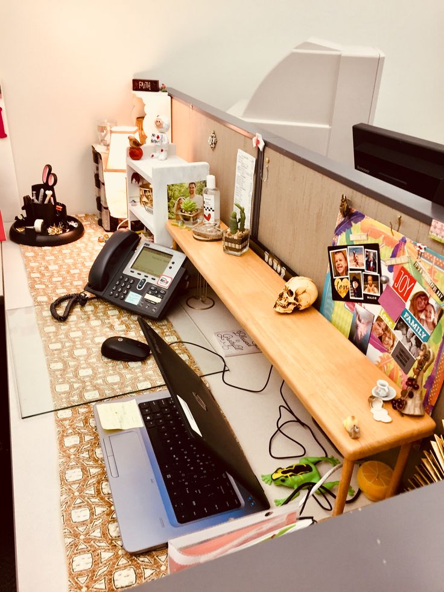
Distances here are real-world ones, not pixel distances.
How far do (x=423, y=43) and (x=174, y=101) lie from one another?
60.5 inches

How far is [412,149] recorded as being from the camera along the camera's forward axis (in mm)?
864

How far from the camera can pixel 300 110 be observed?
1.91 m

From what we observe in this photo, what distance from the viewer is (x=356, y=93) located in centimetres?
189

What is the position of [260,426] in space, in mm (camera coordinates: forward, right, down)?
(1134, 92, 309)

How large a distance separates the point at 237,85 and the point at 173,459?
1.92 m

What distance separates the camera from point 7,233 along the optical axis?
2006 millimetres

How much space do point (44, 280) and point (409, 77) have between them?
2.27 m

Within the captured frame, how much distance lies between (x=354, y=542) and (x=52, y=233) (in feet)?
6.13

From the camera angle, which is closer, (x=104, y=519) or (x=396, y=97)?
(x=104, y=519)

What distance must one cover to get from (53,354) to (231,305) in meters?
0.53

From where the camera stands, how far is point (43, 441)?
3.45ft

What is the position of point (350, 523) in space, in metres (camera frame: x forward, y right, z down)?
(0.34, 0.09, 0.16)

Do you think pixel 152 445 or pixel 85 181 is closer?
pixel 152 445

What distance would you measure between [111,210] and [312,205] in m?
1.12

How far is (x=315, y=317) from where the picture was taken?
1.12 m

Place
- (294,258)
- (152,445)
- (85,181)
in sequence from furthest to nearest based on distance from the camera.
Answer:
(85,181) → (294,258) → (152,445)

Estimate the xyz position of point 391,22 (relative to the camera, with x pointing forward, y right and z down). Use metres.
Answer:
(2.51, 0.88, -1.43)

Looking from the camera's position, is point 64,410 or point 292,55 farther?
point 292,55

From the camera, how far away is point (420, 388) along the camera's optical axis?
2.82ft

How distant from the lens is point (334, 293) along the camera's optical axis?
108cm

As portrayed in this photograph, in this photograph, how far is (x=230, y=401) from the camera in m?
1.20

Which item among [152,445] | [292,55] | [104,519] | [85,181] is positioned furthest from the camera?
[85,181]
